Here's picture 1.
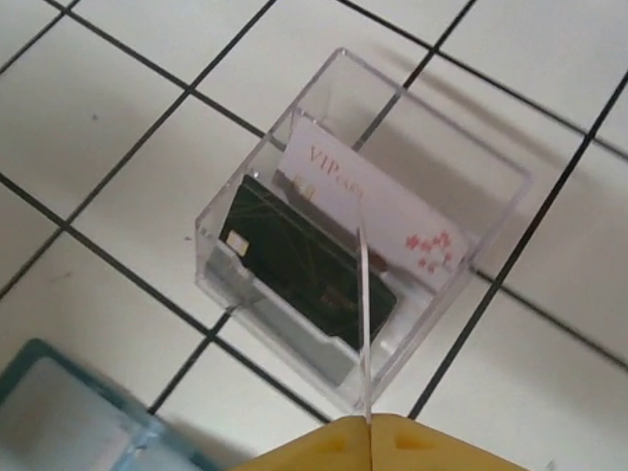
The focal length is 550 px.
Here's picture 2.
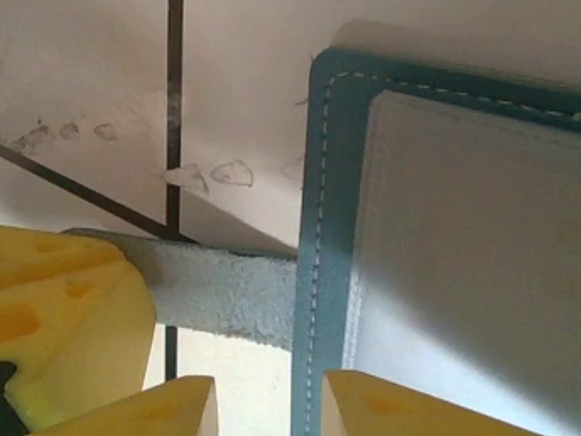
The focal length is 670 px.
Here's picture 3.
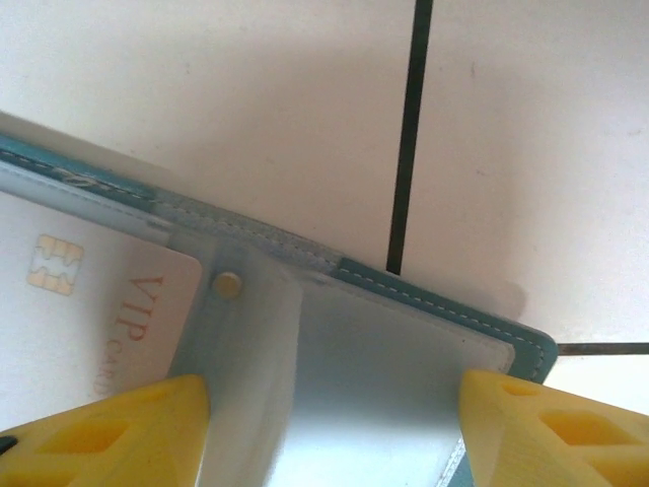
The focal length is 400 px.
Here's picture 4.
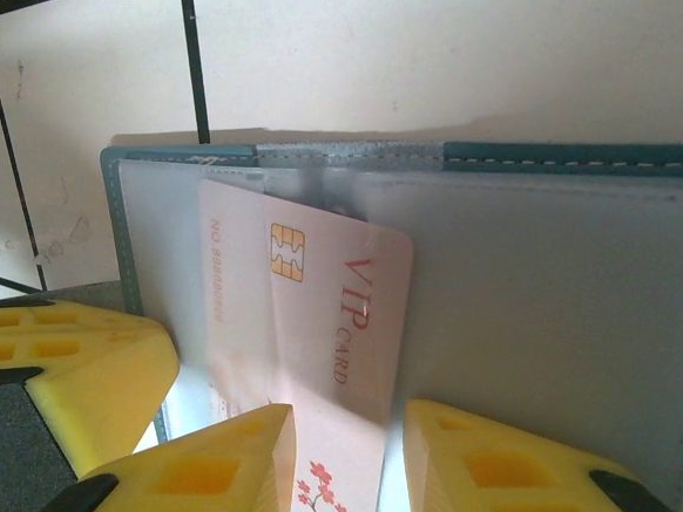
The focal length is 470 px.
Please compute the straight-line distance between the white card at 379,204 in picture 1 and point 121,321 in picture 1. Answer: 14.0cm.
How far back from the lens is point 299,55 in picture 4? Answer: 9.2cm.
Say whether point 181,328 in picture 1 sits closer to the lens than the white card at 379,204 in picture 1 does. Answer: Nope.
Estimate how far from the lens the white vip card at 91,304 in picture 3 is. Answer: 8.6cm.
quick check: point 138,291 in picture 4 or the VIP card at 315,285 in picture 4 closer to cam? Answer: The VIP card at 315,285 in picture 4.
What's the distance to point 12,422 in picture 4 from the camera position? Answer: 9.4cm.
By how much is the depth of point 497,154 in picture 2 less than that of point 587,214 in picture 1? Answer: 17.9cm.
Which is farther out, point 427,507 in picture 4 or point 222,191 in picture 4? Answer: Point 222,191 in picture 4.
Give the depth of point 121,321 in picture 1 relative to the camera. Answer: 27.5cm.
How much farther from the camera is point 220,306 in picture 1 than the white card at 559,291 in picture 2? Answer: 17.9cm.
